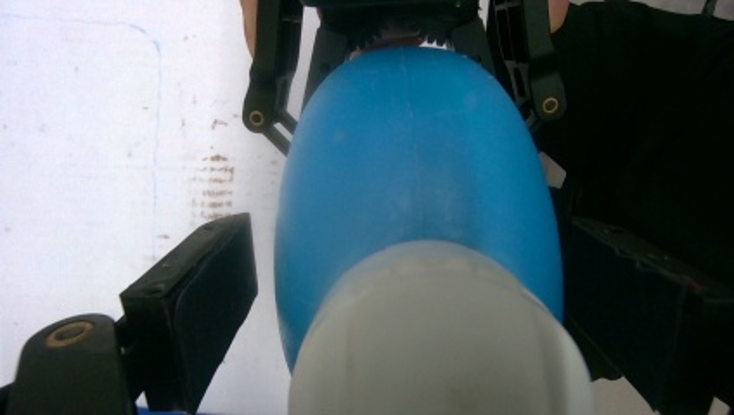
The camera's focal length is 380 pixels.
- What's the range from the camera to the bottle at (416, 156)?
- 6.0 centimetres
- What's the depth of the white cap at (442, 338) in this frame?
- 4.7 centimetres
- Please tell me the depth of the spot at (57, 146) as seen from the camera.
- 36.4 centimetres
